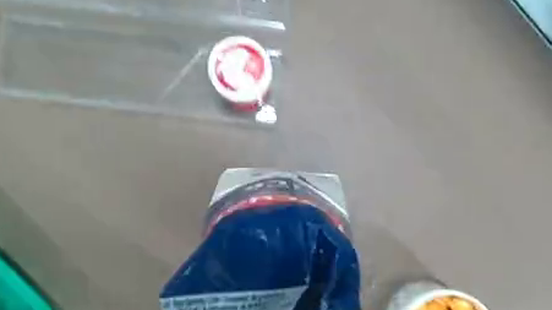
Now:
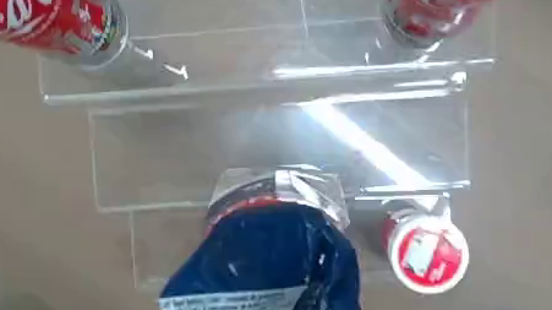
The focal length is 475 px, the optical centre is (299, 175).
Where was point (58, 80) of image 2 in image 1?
out of view
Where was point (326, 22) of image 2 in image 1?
out of view
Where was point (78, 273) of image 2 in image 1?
out of view
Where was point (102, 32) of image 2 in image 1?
out of view
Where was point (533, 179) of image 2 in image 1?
[356, 65]
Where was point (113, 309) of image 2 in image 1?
out of view
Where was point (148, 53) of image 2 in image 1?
out of view
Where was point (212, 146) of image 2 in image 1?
out of view
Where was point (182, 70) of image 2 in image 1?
out of view
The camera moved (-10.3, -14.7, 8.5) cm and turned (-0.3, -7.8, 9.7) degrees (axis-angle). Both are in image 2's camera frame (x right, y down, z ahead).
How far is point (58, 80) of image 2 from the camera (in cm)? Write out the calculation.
In image 1: out of view, so can't triangulate
Depth ≈ 30.2 cm
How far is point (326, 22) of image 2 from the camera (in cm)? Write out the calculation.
In image 1: out of view, so can't triangulate
Depth ≈ 29.0 cm
